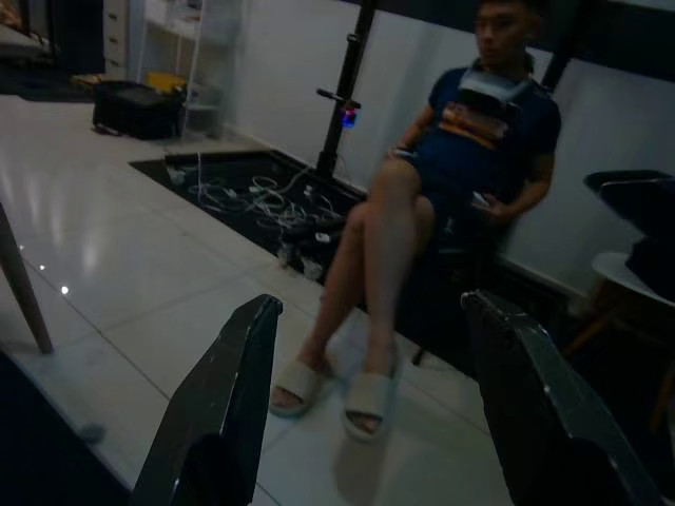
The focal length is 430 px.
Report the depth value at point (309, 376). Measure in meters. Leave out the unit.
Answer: 1.100
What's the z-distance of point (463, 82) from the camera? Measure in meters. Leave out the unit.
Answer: 1.237
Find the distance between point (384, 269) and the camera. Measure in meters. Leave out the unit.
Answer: 1.005
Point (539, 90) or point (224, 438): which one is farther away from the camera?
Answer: point (539, 90)
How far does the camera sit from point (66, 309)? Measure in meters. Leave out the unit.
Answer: 1.128
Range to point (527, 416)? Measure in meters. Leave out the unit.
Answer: 0.078
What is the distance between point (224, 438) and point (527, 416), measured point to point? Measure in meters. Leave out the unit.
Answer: 0.054
